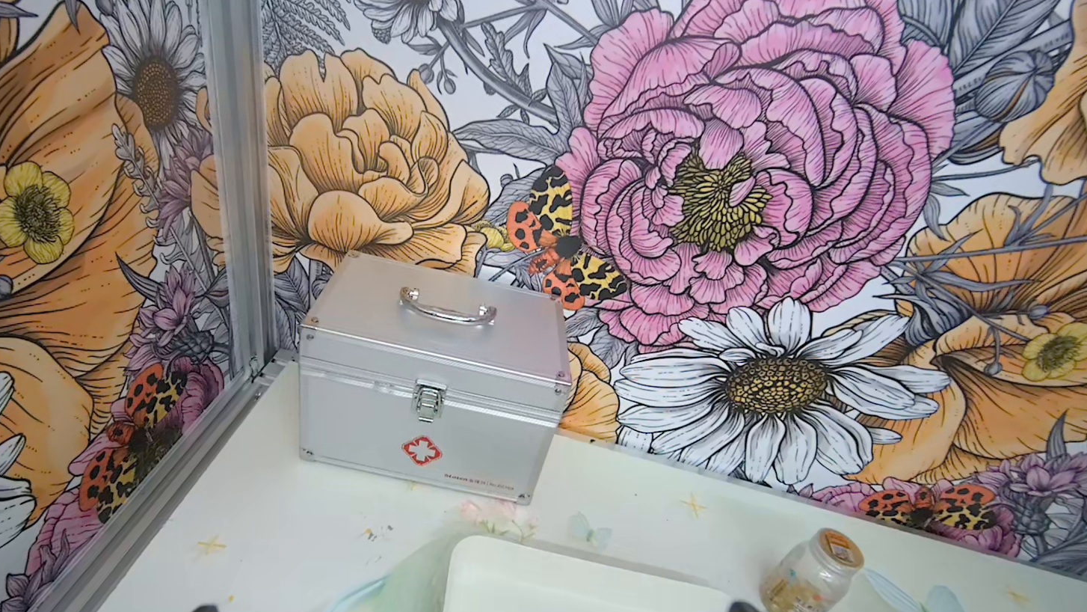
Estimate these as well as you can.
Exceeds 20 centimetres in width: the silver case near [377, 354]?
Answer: Yes
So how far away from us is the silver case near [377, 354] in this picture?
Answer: The silver case near [377, 354] sits about 0.459 metres away.
